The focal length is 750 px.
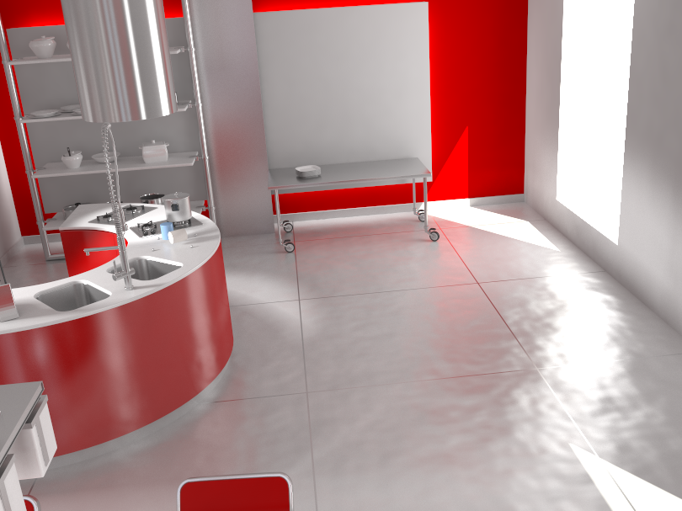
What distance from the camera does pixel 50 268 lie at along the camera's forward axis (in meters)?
7.28

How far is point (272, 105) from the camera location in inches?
295

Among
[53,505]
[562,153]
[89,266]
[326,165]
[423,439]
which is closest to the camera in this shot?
[53,505]

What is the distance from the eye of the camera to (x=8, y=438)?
1291 mm

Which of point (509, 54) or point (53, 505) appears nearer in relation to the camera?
point (53, 505)

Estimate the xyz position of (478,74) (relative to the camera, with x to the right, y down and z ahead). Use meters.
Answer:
(1.45, -1.91, 7.85)

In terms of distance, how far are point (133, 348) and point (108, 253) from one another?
148cm

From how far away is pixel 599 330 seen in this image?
17.3 ft

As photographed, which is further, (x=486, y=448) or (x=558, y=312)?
(x=558, y=312)

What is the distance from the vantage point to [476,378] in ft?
15.7

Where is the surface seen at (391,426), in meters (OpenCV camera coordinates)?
(0.29, 0.99, 4.32)

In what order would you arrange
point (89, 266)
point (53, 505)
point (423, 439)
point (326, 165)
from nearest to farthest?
1. point (53, 505)
2. point (423, 439)
3. point (89, 266)
4. point (326, 165)

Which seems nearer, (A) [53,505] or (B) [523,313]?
(A) [53,505]

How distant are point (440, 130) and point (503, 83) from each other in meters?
0.82

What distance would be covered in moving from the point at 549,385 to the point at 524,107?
13.8ft

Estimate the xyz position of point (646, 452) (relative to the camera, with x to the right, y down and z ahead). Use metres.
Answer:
(1.62, 1.04, 3.93)

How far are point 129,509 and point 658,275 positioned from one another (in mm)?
3895

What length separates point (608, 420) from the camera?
4.23 metres

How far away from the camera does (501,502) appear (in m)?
3.64

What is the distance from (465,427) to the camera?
426 centimetres

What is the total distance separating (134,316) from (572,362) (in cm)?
279

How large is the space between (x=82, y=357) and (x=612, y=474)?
9.27 feet

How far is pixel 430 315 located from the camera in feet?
18.7
